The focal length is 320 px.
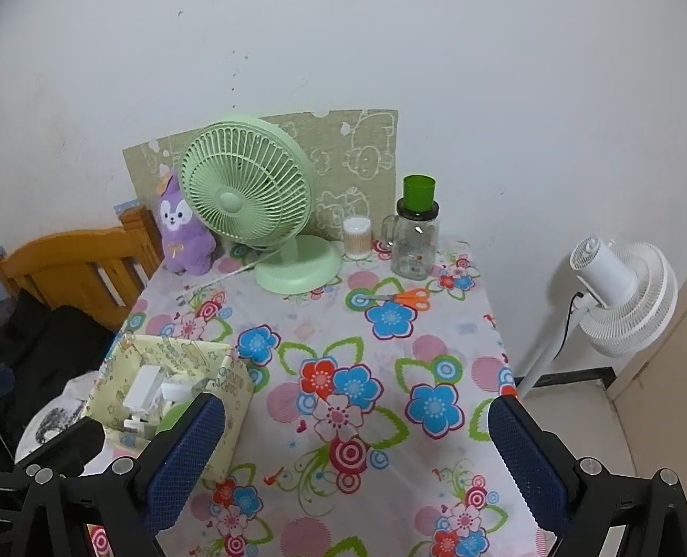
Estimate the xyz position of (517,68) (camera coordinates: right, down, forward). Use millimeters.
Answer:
(313, -401, 444)

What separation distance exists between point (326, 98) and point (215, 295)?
1.397 ft

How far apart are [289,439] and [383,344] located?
20.0cm

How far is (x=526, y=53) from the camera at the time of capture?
0.419 metres

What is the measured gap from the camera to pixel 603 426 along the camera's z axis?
924 millimetres

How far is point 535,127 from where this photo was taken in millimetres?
514

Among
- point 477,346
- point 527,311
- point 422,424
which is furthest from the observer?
point 527,311

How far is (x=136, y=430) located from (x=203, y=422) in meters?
0.354

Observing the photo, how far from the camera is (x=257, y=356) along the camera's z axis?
0.479 meters

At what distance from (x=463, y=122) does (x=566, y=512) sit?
0.624m

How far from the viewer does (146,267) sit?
723 millimetres

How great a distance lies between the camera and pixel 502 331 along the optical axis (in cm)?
89.1

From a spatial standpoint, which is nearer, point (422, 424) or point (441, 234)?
point (422, 424)

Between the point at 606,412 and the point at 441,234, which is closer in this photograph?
the point at 441,234

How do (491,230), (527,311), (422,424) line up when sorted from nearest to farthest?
1. (422,424)
2. (491,230)
3. (527,311)

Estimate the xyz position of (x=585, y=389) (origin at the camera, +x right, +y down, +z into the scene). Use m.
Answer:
(1.073, 0.473, 1.076)

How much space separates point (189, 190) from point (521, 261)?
742mm

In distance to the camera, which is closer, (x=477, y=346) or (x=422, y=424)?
(x=422, y=424)

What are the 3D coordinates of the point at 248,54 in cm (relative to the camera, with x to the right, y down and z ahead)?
(-17.4, -40.9, 46.4)

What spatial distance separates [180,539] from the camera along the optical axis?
259 millimetres

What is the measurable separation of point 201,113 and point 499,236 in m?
0.696

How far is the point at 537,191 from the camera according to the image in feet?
1.980

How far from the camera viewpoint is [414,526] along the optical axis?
0.900 ft
